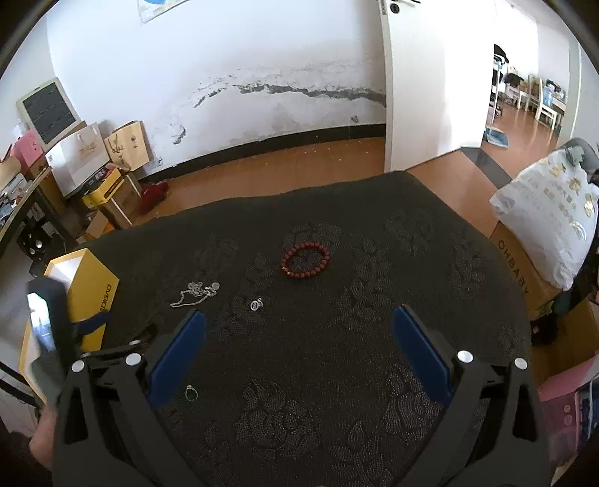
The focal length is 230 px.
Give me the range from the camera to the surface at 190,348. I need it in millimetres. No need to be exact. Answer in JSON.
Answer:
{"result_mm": 88}
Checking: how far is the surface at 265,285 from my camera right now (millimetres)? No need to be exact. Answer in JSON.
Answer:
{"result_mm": 318}
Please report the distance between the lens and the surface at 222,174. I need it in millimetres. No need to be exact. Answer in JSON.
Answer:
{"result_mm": 1457}
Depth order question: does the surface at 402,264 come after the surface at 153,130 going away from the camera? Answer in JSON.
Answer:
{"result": false}
